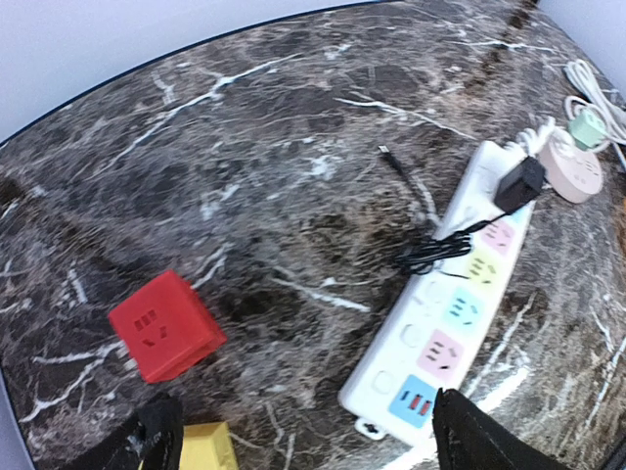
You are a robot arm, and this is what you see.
| finger-to-yellow cube at (x=207, y=446) gap (mm) | 139 |
| the black adapter at (x=520, y=186) relative offset (hand frame) (mm) | 182 to the right, 26 up, 181 forward |
| the red plug at (x=163, y=323) left/right of gripper | left |
| forward gap from the jaw tips along the tool axis to the red plug at (x=163, y=323) (mm) | 103 |
